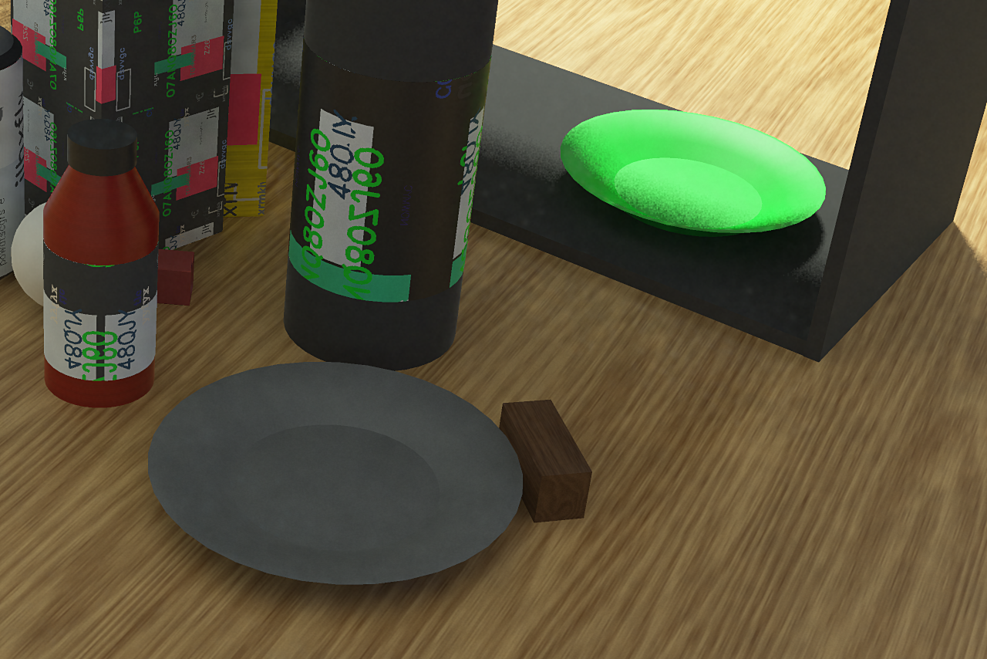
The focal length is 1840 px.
Estimate the extra distance from the camera to the plate near (692, 172) compared with the bottle near (100, 272).
about 11.6 in
Can you tell how far the block near (175, 277) is from the camera?
about 36.4 in
What depth does the camera see the spot at (721, 171) at?
about 43.8 in
From the camera, how far is the spot at (621, 261)?
about 39.8 in
what is distance of the spot at (616, 220) to the camera
about 41.4 in
